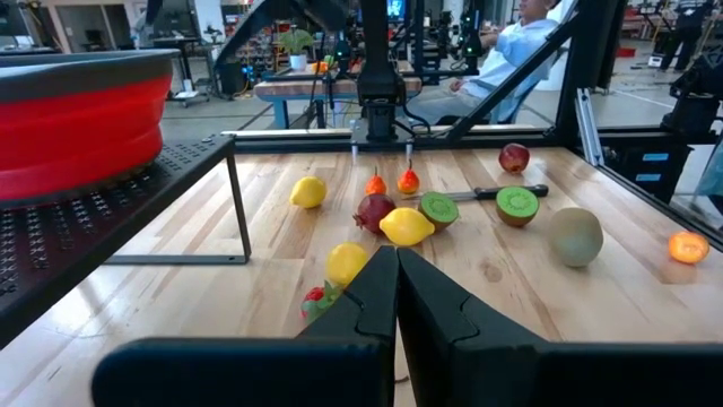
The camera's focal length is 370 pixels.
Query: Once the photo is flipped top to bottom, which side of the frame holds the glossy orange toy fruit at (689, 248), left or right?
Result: Right.
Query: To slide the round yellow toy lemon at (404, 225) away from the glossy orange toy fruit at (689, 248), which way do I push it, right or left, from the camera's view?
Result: Left.
